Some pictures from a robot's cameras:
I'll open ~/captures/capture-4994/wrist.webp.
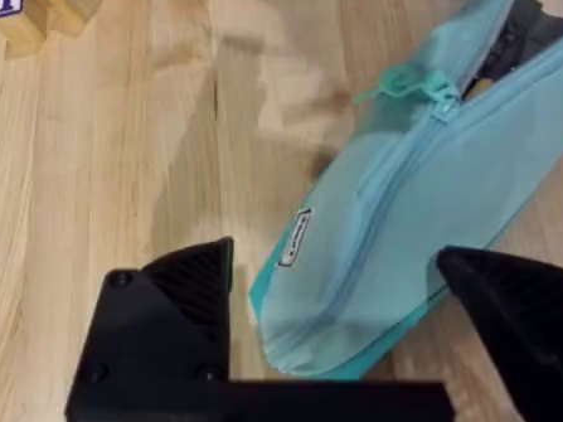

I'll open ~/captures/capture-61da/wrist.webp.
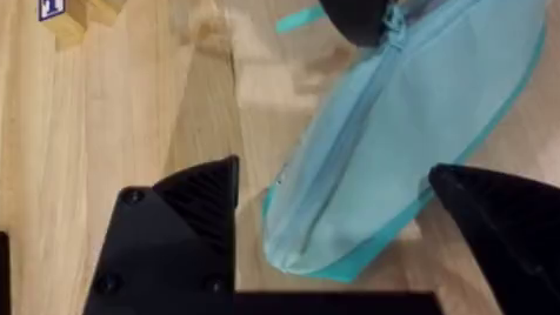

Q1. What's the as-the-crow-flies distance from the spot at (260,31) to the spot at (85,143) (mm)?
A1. 176

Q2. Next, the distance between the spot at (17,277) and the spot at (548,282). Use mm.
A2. 358

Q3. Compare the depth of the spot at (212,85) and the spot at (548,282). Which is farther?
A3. spot at (212,85)

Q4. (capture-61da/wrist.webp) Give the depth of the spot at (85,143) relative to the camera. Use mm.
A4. 354

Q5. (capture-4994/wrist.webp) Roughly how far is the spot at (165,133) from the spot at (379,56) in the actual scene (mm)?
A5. 154

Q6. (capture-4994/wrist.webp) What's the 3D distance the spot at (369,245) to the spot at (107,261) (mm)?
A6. 176

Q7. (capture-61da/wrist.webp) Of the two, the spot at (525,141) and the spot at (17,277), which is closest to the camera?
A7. spot at (525,141)

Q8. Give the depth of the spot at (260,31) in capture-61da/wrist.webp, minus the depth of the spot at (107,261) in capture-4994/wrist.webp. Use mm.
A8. 56

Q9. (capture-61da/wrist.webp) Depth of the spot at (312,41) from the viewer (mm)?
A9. 333

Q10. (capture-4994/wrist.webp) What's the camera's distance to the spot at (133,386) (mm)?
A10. 96

